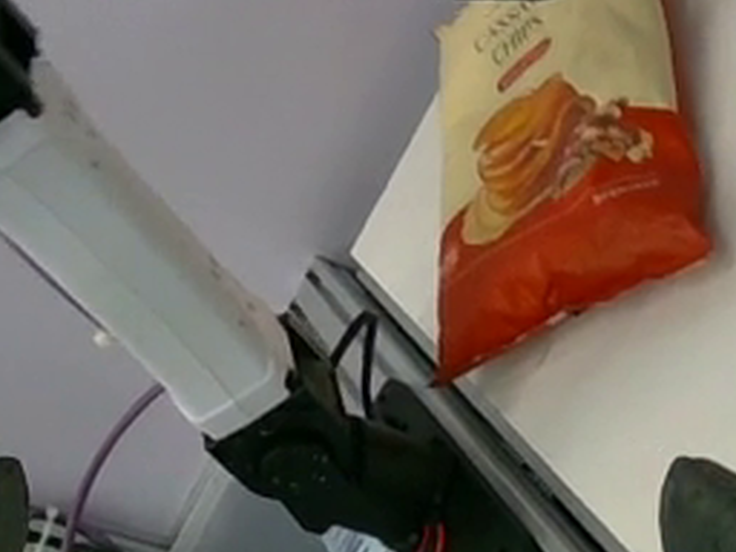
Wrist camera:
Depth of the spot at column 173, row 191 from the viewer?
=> 34.0 inches
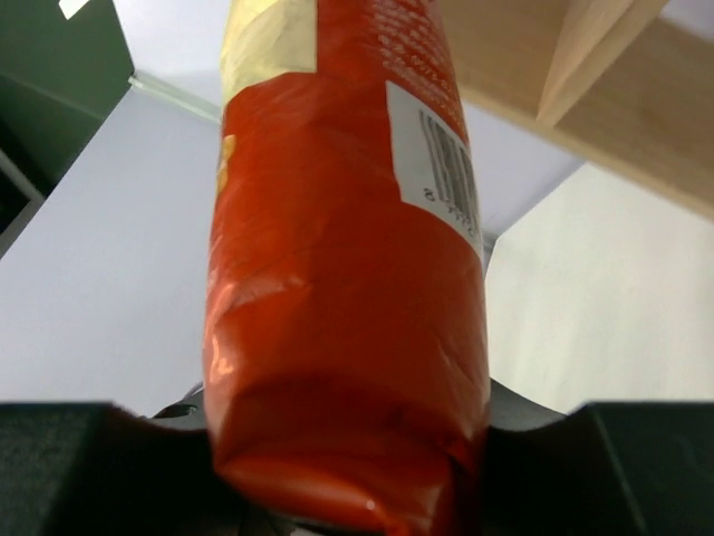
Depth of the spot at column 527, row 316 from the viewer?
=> 27.2 inches
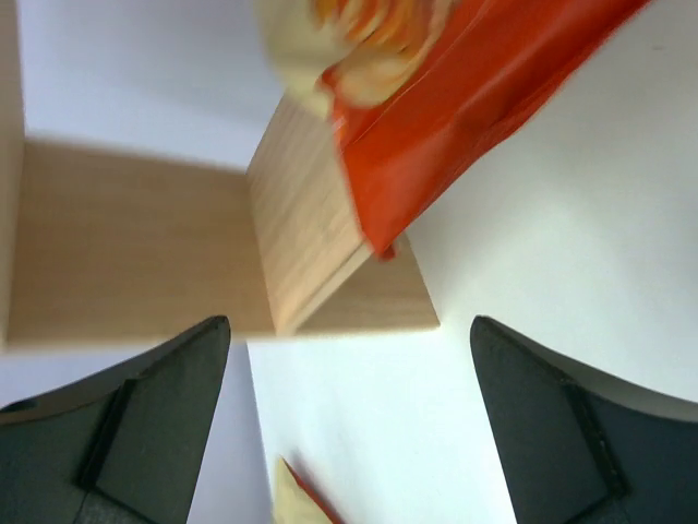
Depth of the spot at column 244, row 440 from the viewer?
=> 38.5 inches
